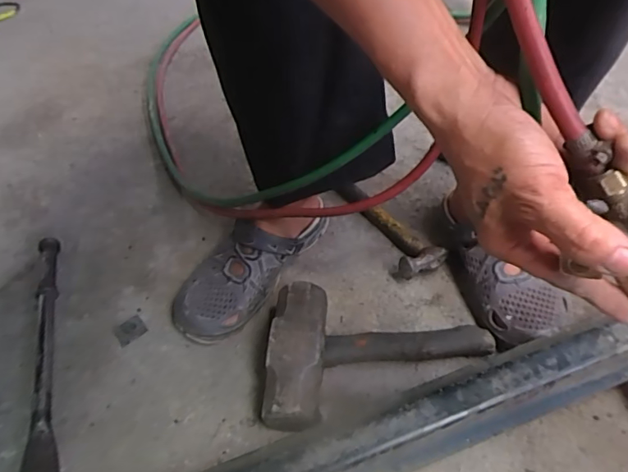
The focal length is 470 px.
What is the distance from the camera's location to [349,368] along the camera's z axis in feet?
1.777

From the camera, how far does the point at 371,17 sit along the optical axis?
0.823ft

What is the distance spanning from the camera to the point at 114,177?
81.6 cm

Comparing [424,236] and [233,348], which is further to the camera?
[424,236]

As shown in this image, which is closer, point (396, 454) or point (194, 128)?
point (396, 454)

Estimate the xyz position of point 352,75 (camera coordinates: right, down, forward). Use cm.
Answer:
(4.2, -17.3, 51.1)

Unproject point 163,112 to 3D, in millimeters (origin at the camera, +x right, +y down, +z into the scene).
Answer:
(-292, -240, 935)

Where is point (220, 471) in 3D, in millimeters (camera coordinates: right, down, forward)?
(-85, 214, 431)

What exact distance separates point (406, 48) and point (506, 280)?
374mm

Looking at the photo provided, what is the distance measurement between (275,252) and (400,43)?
0.383 m

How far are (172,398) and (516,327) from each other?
400mm

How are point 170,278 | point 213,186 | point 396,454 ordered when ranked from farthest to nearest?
point 213,186 > point 170,278 > point 396,454

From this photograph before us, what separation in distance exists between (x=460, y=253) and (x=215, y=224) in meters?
0.367

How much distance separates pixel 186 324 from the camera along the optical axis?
0.572m

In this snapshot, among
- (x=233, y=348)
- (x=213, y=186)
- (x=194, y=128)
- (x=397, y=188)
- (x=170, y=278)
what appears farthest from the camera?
(x=194, y=128)

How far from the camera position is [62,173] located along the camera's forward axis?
2.780ft

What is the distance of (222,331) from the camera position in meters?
0.580

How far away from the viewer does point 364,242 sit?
0.674 m

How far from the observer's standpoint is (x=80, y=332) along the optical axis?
0.624 meters

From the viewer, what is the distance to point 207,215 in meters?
0.740

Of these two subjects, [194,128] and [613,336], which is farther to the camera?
[194,128]

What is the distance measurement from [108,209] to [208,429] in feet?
1.351

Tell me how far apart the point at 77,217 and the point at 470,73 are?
69.6cm
